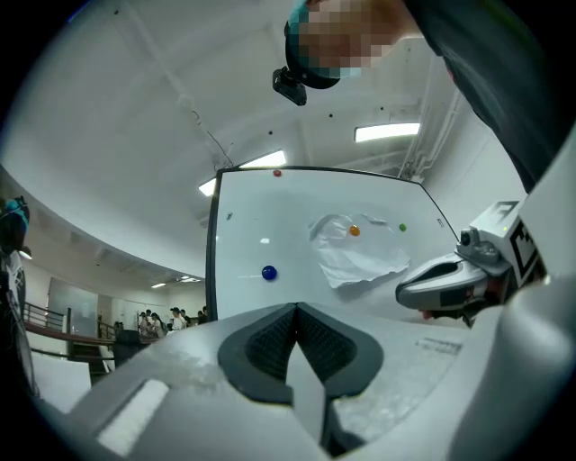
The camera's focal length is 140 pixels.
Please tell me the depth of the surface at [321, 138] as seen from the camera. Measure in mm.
Approximately 2186 mm.
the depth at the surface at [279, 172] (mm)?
Approximately 455 mm.
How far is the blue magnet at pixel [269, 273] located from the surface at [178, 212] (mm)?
Approximately 3303 mm.
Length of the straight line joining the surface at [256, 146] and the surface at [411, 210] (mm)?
Approximately 2340 mm.
